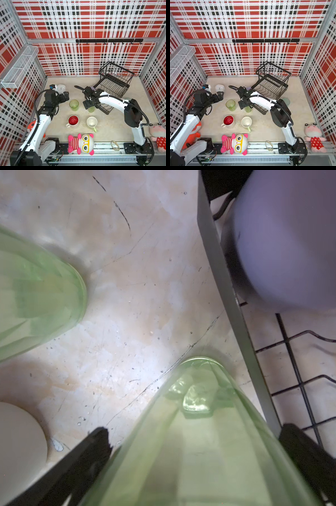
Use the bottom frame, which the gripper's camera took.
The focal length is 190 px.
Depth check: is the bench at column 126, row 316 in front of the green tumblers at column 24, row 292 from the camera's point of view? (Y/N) N.
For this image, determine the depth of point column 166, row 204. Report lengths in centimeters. 15.2 centimeters.
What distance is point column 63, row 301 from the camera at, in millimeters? 140 millimeters.
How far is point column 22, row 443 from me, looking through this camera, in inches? 7.2 inches.
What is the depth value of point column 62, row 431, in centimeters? 20.4 centimeters.
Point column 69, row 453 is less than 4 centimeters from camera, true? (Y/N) N.
